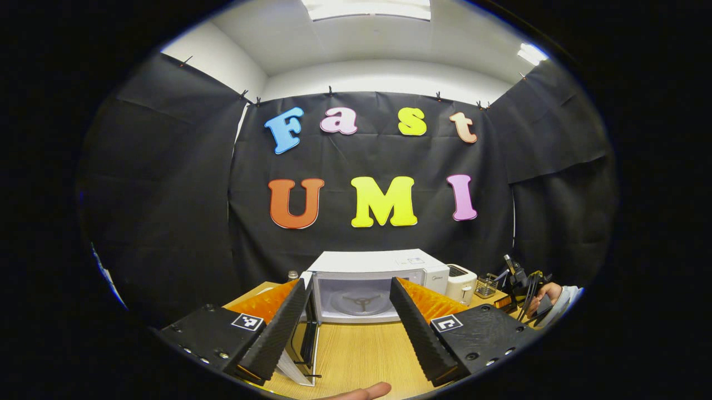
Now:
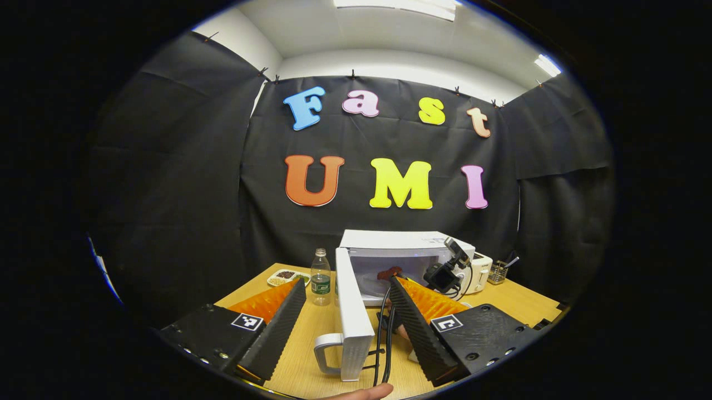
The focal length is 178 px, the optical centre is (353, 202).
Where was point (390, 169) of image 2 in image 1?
[370, 187]
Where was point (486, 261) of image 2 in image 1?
[469, 277]
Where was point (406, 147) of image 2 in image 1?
[387, 162]
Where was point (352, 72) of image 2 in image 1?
[330, 89]
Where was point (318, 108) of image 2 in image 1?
[297, 129]
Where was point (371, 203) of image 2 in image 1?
[353, 223]
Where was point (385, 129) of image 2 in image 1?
[364, 145]
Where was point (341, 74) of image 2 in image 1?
[318, 92]
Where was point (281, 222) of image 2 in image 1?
[268, 244]
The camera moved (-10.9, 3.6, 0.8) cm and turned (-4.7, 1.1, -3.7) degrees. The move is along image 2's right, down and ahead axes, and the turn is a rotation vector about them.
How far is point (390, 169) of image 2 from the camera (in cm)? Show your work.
Match in image 1: (370, 187)
Lens distortion: small
With the camera's turn undone = (370, 187) rotated by (4.7, -1.1, 3.7) degrees = (368, 173)
Parallax in x = 368 - 390 = -22 px
Pixels from centre = 368 - 353 = 15 px
Depth = (focal length · move right - pixels from centre · move ahead) / parallax = (178 · (-10.9) - 15 · 0.8) / (-22) = (-1940.2 - 12) / (-22) = -1952.2 / (-22) = 88.7 cm
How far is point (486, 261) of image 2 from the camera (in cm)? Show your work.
Match in image 1: (469, 277)
Lens distortion: too large to triangulate
Depth ≈ 45.6 cm
